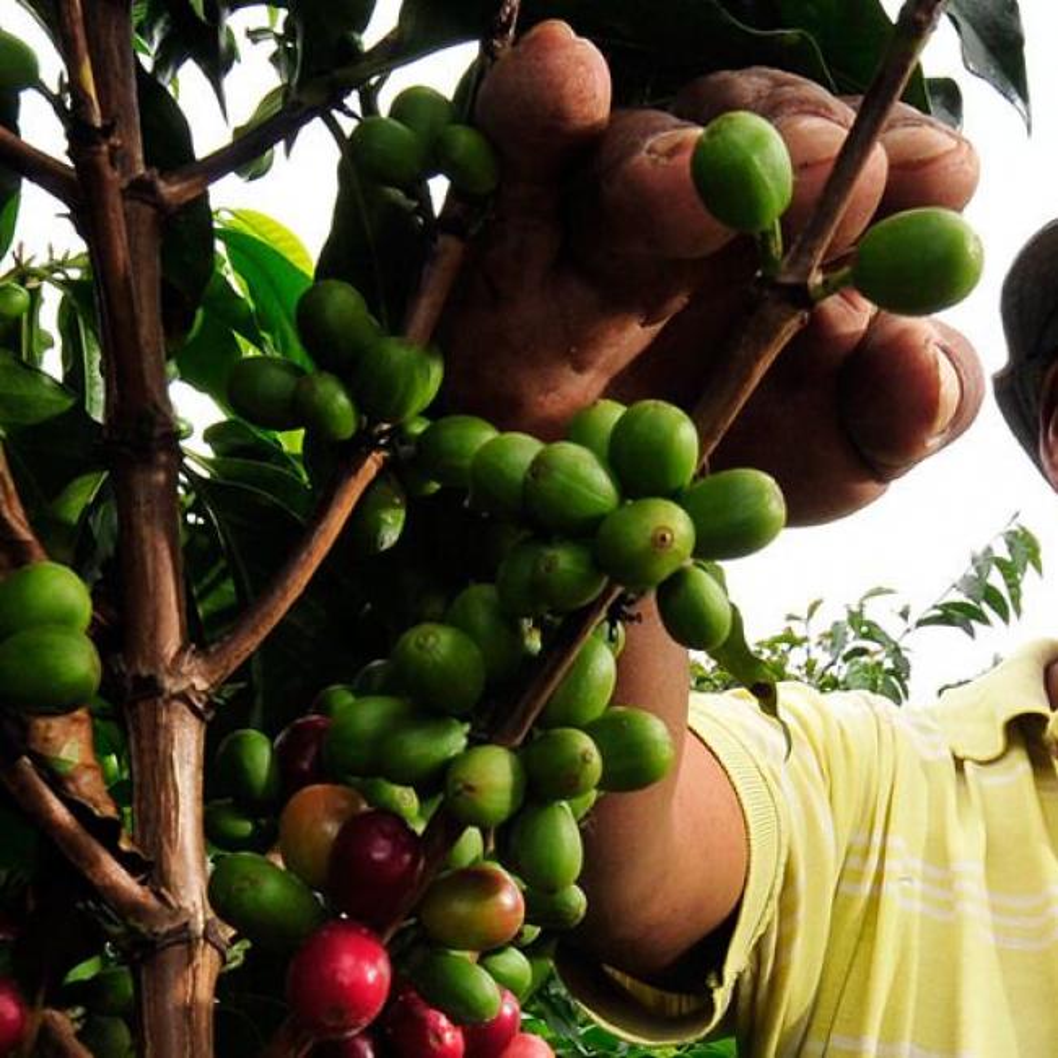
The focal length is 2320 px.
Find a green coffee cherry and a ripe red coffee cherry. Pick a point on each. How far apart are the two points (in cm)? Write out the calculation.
Green coffee cherry: pixel (918, 261), depth ≈ 28.7 cm
Ripe red coffee cherry: pixel (339, 980), depth ≈ 28.1 cm
Offset in the image plane ≈ 11.3 cm
Depth offset = 28.7 - 28.1 = 0.6 cm
Distance = √(offset in the image plane² + depth offset²) = √(11.3² + 0.6²) = 11.3 cm
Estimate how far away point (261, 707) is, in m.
0.36
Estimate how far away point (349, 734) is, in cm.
29.8
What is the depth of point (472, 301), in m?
0.33
